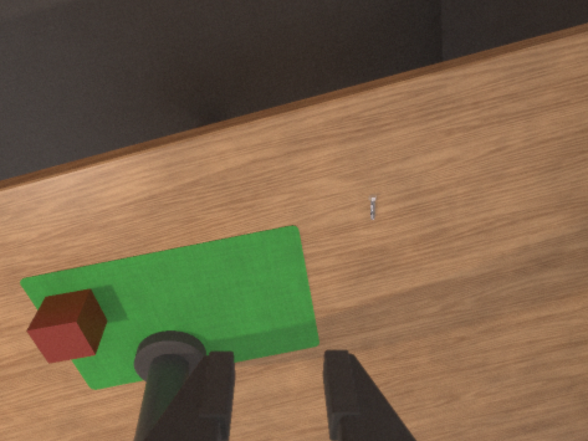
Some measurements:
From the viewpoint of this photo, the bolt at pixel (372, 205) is 46.5 centimetres away.
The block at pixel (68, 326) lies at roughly 44.3 centimetres from the camera.
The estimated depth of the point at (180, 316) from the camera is 52.4 centimetres.
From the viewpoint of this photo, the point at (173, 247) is 47.1 centimetres away.
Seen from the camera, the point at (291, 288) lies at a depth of 52.1 centimetres.
